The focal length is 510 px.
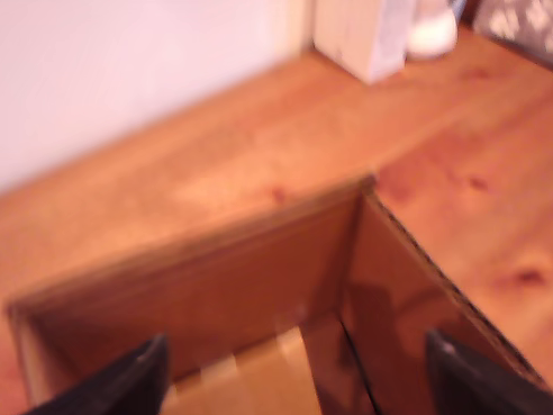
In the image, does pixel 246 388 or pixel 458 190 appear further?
pixel 458 190

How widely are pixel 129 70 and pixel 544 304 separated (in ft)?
1.411

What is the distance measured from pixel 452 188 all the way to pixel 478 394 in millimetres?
390

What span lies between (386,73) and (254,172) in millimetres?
209

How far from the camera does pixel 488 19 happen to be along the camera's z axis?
65.0cm

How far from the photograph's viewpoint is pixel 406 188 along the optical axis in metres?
0.464

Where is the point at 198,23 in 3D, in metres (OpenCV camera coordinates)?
(-0.080, -0.189, 0.535)

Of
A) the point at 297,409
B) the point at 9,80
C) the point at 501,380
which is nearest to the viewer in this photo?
the point at 501,380

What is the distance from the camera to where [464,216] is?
0.441m

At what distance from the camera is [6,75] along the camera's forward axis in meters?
0.446

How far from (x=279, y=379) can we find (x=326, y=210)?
0.498ft

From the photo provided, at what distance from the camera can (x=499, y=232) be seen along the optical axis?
0.430 metres

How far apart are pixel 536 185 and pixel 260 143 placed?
0.259 m

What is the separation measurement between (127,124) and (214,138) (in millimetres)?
105

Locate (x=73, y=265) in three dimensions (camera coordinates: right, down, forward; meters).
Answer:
(-0.167, 0.048, 0.416)

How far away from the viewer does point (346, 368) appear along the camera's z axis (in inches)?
13.79

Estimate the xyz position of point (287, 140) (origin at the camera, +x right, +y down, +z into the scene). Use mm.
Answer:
(11, -67, 509)

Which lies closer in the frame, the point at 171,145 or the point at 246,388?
the point at 246,388

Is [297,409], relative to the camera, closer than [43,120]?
Yes

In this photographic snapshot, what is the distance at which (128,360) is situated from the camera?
110 millimetres

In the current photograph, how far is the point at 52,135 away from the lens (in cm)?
50.4

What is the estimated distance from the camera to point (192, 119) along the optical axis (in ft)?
1.738

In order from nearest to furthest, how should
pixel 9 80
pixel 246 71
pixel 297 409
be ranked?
1. pixel 297 409
2. pixel 9 80
3. pixel 246 71
